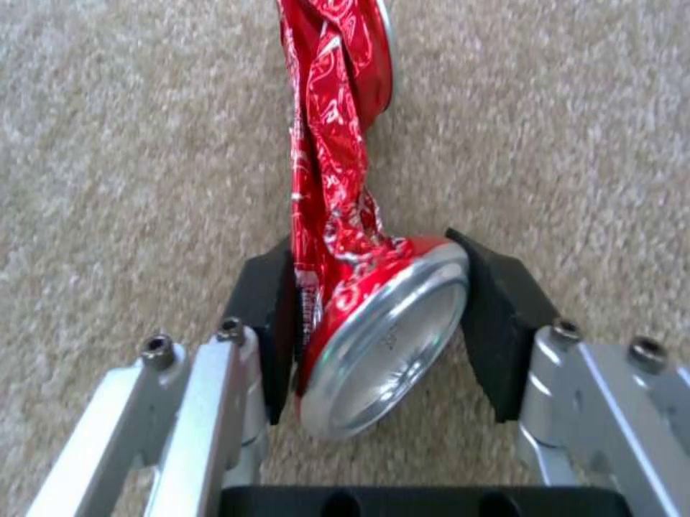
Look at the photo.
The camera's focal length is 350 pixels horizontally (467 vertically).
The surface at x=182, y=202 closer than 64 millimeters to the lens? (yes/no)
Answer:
No
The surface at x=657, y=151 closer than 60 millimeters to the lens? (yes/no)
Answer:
No
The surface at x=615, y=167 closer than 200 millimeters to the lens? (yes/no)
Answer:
Yes
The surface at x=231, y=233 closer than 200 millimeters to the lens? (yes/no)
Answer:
Yes
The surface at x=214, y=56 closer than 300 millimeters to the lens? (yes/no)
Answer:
Yes
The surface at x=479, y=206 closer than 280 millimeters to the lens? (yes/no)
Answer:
Yes
